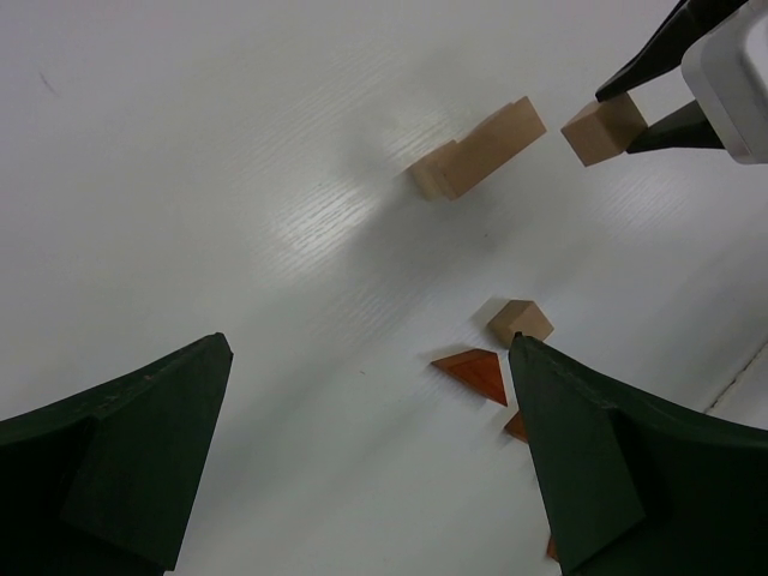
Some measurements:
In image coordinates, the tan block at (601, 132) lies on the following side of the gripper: right.
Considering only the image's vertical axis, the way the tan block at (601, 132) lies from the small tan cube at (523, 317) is up.
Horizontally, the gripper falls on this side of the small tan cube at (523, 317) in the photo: left
